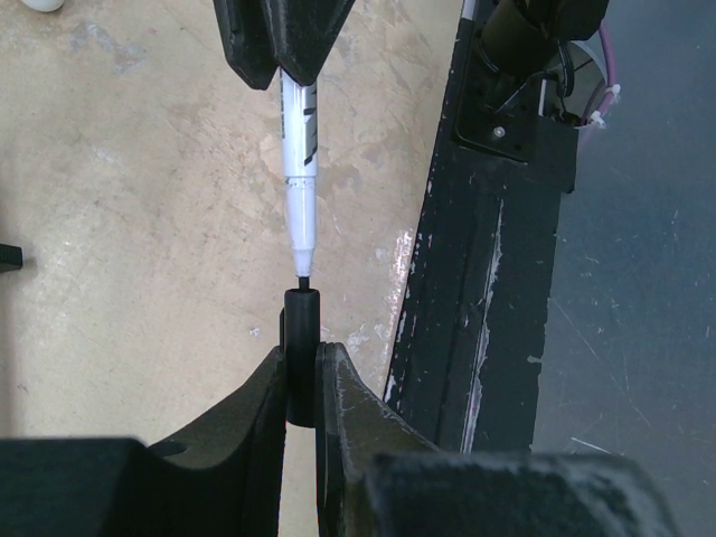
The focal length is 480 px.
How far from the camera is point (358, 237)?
1.175 ft

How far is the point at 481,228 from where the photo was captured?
1.249 feet

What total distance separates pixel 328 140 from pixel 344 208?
0.188ft

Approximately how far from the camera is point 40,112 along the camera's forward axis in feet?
1.065

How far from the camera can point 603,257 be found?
0.399 metres

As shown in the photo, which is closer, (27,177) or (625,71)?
(27,177)

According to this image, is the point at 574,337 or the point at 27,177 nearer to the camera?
the point at 27,177

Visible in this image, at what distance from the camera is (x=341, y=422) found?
85 mm

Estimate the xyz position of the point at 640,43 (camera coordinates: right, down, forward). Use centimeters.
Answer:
(27.5, -22.0, 47.8)

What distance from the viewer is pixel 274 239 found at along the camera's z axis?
0.342 meters

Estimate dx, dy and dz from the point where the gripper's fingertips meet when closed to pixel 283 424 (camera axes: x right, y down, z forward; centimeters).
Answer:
(0.1, 0.3, -6.0)

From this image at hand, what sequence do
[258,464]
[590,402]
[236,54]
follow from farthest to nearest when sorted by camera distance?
[590,402]
[236,54]
[258,464]

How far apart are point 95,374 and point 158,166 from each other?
14.7 centimetres

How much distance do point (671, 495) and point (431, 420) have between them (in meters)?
0.193

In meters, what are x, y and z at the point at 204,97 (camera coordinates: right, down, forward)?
(-0.116, -0.129, 0.357)

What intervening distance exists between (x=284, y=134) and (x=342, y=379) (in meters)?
0.066

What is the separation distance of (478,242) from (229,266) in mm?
189

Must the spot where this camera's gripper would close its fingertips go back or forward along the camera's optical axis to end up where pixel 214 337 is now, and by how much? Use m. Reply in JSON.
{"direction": "forward", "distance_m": 0.166}

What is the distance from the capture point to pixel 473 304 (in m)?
0.362

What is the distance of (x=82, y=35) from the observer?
0.347m

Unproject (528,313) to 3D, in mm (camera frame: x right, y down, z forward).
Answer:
(129, 34, 370)

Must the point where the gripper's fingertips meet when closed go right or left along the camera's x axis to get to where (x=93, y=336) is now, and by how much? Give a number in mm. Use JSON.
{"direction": "left", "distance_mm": 153}

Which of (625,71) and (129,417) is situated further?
(625,71)

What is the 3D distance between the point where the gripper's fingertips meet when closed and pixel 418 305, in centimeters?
21.4

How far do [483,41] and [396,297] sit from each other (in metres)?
0.230

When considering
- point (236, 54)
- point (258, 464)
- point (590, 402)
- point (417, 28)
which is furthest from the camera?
point (417, 28)

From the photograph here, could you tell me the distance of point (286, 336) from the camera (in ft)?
0.471
